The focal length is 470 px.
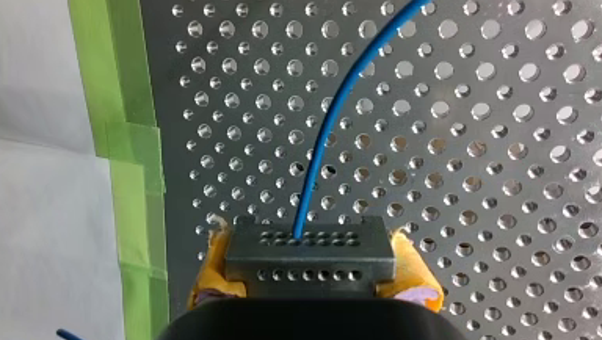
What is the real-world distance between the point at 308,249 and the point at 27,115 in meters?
0.30

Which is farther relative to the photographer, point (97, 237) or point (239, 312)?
point (97, 237)

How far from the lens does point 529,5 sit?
0.740 feet

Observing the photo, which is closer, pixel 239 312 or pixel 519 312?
pixel 239 312

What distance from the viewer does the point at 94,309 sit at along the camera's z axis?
15.03 inches

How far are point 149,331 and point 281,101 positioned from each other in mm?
217

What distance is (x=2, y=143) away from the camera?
0.35m

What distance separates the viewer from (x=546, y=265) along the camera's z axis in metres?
0.26

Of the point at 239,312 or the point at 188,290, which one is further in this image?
the point at 188,290

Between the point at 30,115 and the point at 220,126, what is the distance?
0.15 metres

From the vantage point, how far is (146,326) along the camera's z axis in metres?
0.36

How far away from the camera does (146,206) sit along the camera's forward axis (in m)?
0.33

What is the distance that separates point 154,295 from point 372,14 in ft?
0.82

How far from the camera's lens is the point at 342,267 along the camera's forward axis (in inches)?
4.43

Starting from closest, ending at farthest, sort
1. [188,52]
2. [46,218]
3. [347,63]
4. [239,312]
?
[239,312]
[347,63]
[188,52]
[46,218]

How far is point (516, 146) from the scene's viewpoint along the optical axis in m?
0.25

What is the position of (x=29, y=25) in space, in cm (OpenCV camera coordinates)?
(-17.6, -9.3, 31.0)

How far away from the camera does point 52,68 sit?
314 millimetres

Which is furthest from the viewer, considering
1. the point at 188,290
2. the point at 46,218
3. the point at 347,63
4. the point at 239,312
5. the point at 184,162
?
the point at 46,218

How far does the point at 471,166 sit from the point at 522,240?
0.05 meters

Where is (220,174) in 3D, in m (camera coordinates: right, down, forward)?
(-0.052, 0.003, 0.304)

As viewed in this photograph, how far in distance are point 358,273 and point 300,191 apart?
17.7 centimetres

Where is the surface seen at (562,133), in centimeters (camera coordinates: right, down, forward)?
(13.1, -1.8, 23.8)
